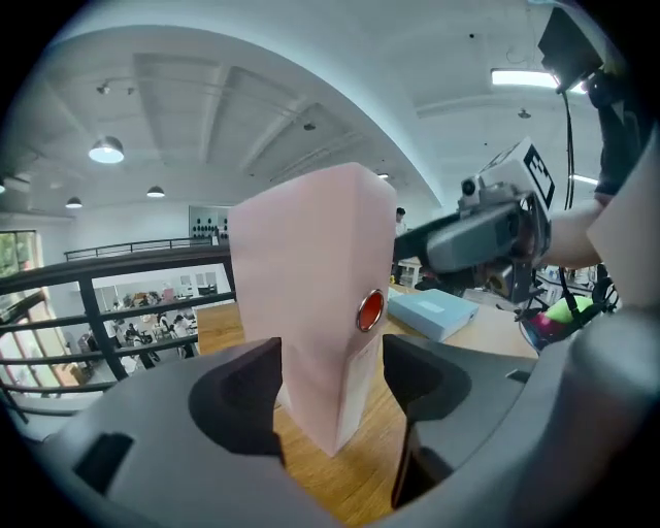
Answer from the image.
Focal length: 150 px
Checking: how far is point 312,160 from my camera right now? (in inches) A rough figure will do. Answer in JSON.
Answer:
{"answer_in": 165}
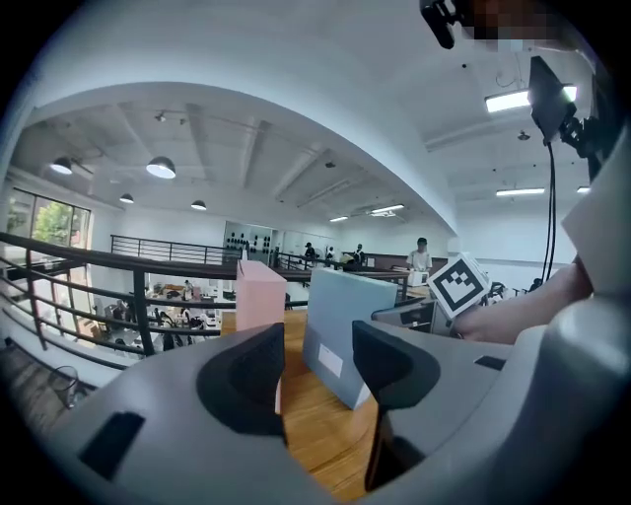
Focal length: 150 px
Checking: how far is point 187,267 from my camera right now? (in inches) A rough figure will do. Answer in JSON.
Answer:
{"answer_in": 25}
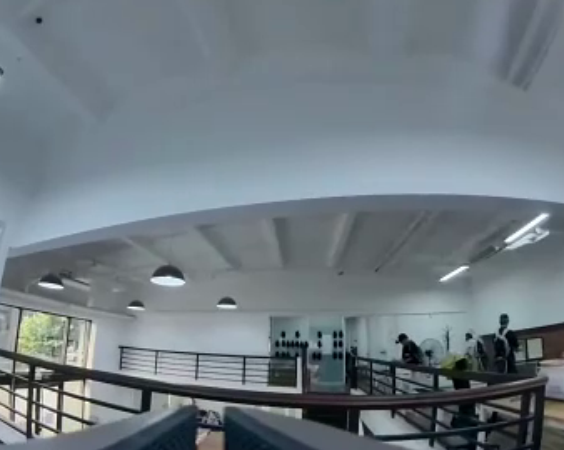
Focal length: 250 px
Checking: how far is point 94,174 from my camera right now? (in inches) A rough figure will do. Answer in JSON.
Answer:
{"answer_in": 80}
